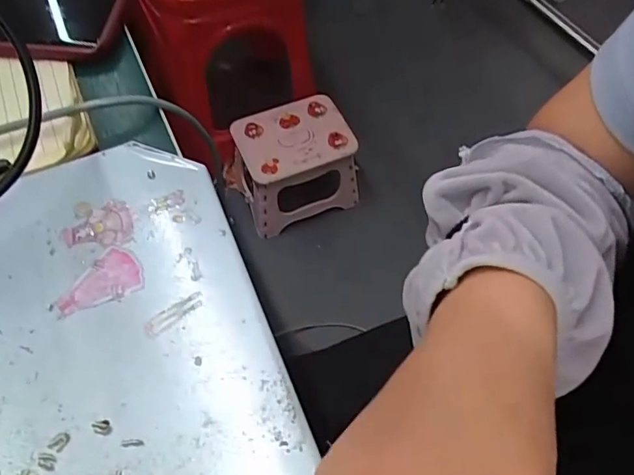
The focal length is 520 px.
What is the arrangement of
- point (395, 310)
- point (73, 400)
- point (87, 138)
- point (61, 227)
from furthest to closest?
1. point (395, 310)
2. point (87, 138)
3. point (61, 227)
4. point (73, 400)

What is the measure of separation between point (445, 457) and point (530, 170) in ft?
0.528

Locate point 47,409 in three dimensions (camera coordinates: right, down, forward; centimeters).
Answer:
(-12.2, 7.8, 23.5)

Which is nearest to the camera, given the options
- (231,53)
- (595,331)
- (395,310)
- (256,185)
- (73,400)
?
(595,331)

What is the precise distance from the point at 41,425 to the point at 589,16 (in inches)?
53.32

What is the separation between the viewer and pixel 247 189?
3.740 feet

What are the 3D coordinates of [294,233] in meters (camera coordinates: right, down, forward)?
(-0.050, -0.009, 1.161)

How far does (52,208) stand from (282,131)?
780 millimetres

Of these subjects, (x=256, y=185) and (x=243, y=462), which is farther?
(x=256, y=185)

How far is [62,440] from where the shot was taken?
0.227 meters

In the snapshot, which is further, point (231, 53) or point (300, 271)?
point (300, 271)

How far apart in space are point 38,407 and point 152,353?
2.11 inches

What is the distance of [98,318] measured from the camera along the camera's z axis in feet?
0.842

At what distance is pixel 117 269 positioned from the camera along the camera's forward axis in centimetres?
27.0

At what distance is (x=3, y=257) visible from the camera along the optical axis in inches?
10.74

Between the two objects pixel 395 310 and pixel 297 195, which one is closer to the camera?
pixel 297 195

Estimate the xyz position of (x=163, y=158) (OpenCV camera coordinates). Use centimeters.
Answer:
(-9.1, -4.7, 30.6)

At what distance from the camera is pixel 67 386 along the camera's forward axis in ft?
0.786

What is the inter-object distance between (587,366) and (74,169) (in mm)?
281

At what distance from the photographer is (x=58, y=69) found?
0.357 metres

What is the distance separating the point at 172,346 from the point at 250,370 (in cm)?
4.1

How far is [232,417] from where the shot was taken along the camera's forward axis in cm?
23.2

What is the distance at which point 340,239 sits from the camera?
1.252 meters
